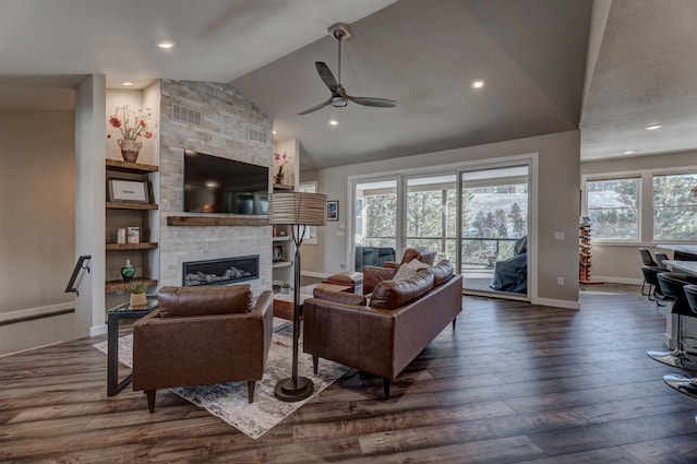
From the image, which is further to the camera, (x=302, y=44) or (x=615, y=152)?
(x=615, y=152)

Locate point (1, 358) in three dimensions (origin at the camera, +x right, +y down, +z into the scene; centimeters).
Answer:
(-329, 120, 296)

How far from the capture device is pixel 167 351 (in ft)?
6.70

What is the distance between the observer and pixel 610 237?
23.2 feet

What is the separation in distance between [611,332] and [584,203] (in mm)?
4572

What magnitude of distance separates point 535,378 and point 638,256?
613 cm

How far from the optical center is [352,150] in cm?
665

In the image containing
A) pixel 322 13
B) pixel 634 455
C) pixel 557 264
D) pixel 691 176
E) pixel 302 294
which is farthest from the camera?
pixel 691 176

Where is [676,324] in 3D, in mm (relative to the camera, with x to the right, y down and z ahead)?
(3361, 949, 3214)

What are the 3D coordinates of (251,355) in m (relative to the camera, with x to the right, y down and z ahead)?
(-0.67, 0.85, 2.15)

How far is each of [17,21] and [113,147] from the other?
6.15 feet

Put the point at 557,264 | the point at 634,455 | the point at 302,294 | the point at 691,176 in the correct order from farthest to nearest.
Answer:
the point at 691,176, the point at 557,264, the point at 302,294, the point at 634,455

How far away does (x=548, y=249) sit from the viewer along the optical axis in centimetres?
503

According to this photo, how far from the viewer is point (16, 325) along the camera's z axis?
4.52 metres

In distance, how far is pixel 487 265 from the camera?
580cm

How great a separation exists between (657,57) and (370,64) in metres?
2.87

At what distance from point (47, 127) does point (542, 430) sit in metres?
7.14

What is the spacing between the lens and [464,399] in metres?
2.34

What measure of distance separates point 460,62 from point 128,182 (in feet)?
14.9

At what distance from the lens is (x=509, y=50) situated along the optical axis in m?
3.67

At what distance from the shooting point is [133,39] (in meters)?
3.07

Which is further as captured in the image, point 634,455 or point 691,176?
point 691,176

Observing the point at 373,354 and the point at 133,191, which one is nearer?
the point at 373,354
